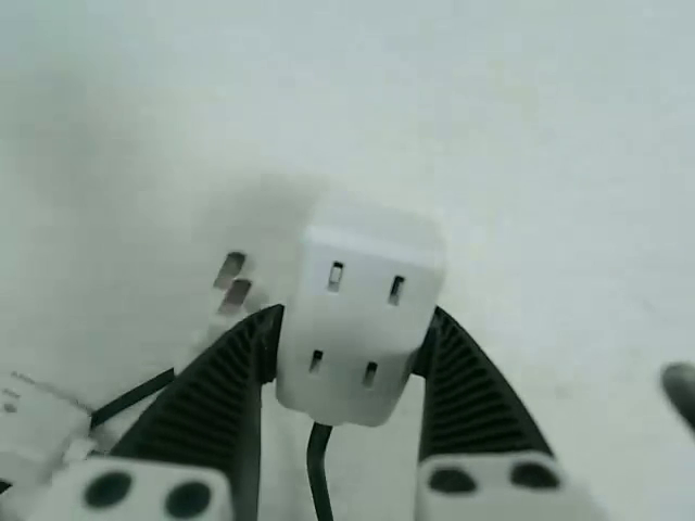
Report the point-to-point distance between the surface at 393,292 and the surface at 224,84. (Unit: inches) Use a full sentence.
Answer: The actual distance between the surface at 393,292 and the surface at 224,84 is close to 3.2 in.
What's the range from the camera to the surface at 522,190? (Unit: inches) Use a full sentence.
Answer: The depth of the surface at 522,190 is 5.8 in.
Determine whether the surface at 114,189 is positioned farther from the camera than the surface at 606,35.
Answer: Yes
What distance separates the surface at 611,275 from the camera? (Unit: inches) Use a full sentence.
Answer: The camera depth at the surface at 611,275 is 6.0 in.
